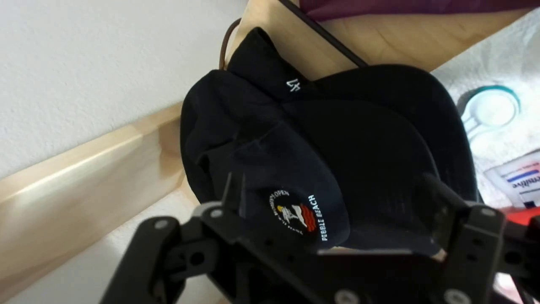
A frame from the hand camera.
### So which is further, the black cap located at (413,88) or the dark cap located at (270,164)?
the dark cap

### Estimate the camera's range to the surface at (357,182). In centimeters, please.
roughly 24.4 centimeters

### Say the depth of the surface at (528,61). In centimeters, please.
roughly 19.4 centimeters

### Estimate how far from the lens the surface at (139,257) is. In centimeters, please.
roughly 9.1 centimeters

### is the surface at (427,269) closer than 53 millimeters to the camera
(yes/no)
no

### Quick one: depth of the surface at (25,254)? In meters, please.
roughly 0.319 meters

